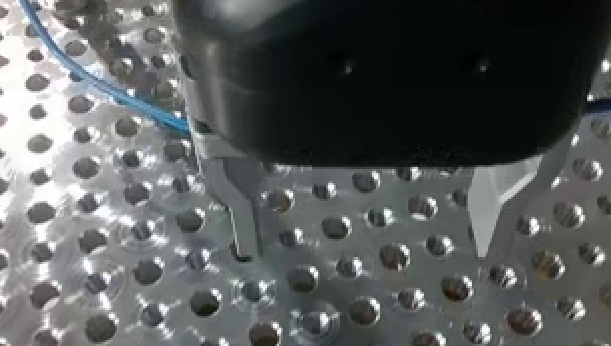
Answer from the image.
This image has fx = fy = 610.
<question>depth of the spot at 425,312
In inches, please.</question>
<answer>6.7 inches.</answer>
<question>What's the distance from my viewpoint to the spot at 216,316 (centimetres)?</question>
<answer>17.0 centimetres.</answer>
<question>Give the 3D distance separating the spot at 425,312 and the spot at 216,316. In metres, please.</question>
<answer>0.059 metres.</answer>
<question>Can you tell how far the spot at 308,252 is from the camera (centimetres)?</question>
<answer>18.1 centimetres.</answer>
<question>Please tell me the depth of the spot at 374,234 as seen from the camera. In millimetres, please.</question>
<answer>185 millimetres.</answer>
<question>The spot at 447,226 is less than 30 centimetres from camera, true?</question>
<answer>Yes.</answer>
